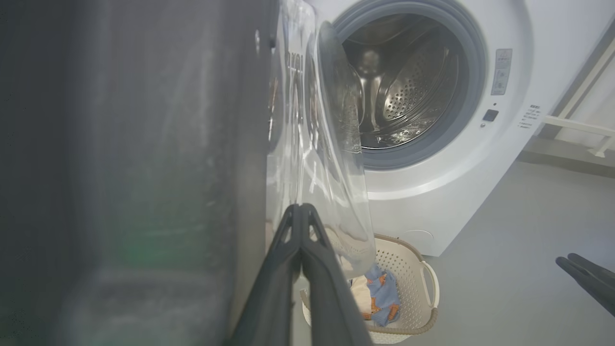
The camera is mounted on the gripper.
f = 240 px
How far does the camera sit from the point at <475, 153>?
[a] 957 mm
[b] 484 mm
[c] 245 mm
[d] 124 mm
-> [b] 484 mm
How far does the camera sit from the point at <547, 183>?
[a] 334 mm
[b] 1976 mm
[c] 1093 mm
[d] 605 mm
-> [c] 1093 mm
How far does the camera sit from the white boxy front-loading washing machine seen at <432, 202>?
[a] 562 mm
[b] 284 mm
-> [a] 562 mm
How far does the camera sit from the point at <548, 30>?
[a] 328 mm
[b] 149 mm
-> [a] 328 mm
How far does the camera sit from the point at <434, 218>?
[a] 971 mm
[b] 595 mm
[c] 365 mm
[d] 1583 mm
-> [b] 595 mm
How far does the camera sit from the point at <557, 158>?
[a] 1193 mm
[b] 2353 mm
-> [a] 1193 mm
